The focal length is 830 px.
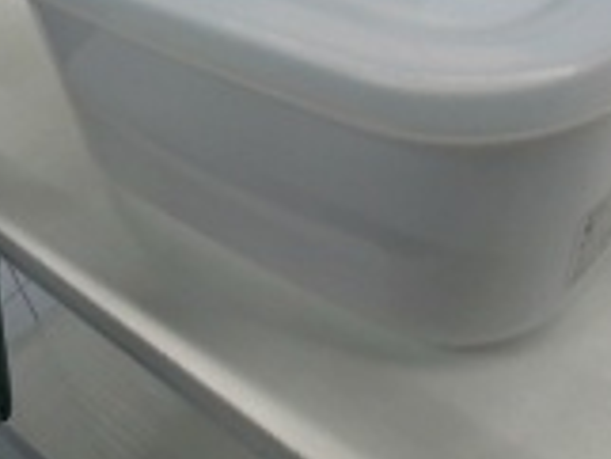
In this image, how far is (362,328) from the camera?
154 mm

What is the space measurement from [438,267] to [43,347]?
30.1 centimetres

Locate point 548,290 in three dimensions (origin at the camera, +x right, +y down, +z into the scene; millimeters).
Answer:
(42, 11, 143)

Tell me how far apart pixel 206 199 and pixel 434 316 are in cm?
5.2

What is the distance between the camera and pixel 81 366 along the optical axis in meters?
0.385

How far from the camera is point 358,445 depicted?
0.137 meters

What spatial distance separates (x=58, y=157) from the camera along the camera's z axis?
196 mm

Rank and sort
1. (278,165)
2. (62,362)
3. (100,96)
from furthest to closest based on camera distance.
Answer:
(62,362) → (100,96) → (278,165)

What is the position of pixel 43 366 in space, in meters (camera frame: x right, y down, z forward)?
(-0.122, 0.064, 0.388)

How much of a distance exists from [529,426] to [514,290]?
23mm

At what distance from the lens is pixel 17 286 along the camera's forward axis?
0.431 metres

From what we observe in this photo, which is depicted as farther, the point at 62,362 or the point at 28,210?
the point at 62,362

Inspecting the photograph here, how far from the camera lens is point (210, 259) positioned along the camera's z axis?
169 mm

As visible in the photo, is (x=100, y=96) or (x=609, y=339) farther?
(x=100, y=96)

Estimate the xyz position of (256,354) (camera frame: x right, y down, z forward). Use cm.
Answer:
(-0.9, 2.3, 15.1)

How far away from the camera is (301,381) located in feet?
0.481

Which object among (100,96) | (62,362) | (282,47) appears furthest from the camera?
(62,362)

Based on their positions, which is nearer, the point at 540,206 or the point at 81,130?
the point at 540,206

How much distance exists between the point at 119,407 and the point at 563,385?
26.5 centimetres

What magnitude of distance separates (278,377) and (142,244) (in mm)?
45

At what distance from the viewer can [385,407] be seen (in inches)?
5.58

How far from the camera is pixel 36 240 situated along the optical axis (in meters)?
0.177
